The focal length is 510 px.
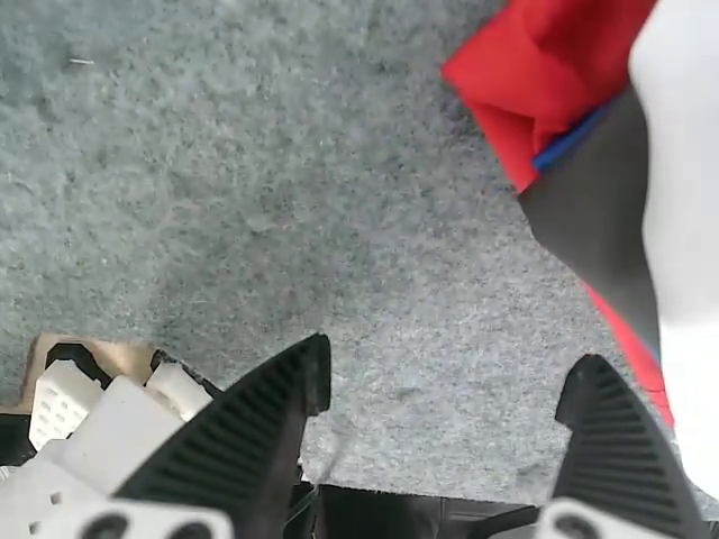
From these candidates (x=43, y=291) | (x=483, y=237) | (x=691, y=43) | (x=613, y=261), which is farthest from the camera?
(x=43, y=291)

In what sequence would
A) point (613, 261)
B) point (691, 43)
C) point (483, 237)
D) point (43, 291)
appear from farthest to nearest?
1. point (43, 291)
2. point (483, 237)
3. point (613, 261)
4. point (691, 43)

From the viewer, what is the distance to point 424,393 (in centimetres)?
23.3

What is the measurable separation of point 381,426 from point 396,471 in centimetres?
3.3

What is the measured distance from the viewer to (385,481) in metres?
0.27

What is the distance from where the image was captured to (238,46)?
0.17 meters

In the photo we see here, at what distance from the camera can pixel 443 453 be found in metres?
0.25

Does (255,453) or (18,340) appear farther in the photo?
(18,340)

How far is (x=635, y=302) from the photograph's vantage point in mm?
136

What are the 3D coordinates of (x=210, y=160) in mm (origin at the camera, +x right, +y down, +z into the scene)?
(-59, -41, 187)

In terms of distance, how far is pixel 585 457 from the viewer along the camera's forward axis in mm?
89

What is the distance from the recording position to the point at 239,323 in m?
0.22

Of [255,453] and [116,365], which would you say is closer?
[255,453]

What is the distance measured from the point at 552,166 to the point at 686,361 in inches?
2.33

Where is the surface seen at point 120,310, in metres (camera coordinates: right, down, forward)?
(-0.111, 0.018, 0.227)

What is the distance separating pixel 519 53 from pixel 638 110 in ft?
0.14

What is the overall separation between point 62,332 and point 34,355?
1.03 inches

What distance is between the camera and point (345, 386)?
0.774ft

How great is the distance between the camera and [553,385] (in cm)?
22.2

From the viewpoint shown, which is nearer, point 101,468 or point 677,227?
point 677,227

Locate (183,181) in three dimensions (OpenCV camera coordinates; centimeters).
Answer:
(-7.1, -3.4, 19.2)

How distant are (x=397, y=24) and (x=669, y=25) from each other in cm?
9.2

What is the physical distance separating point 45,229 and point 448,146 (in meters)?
0.17
